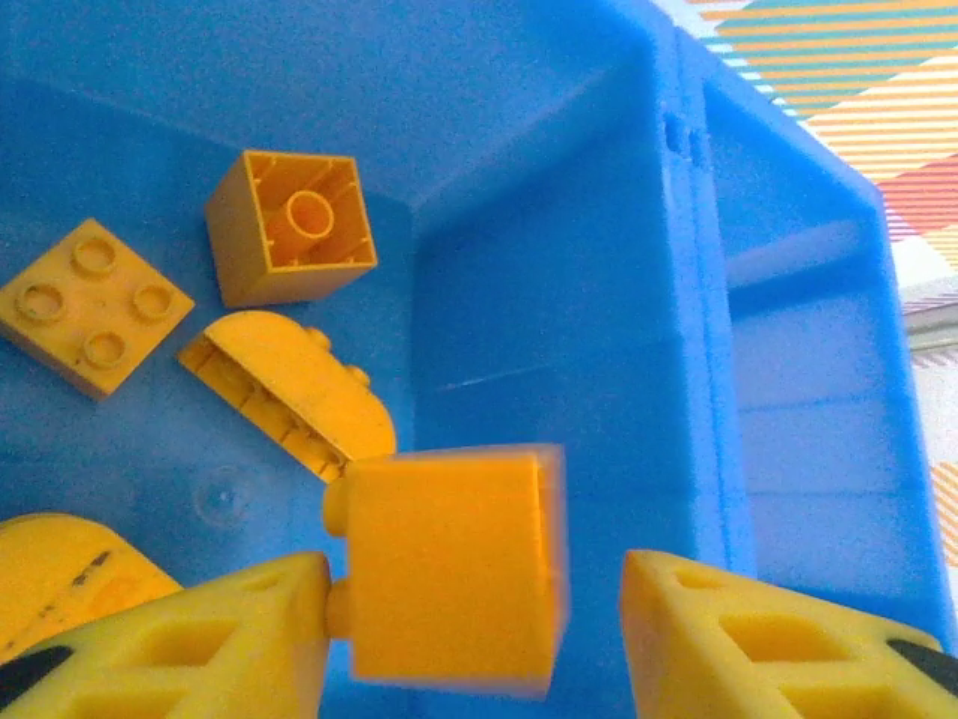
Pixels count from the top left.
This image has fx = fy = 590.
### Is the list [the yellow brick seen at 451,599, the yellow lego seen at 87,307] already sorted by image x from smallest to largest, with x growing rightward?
no

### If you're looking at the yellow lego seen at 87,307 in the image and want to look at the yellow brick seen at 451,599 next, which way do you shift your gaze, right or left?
right

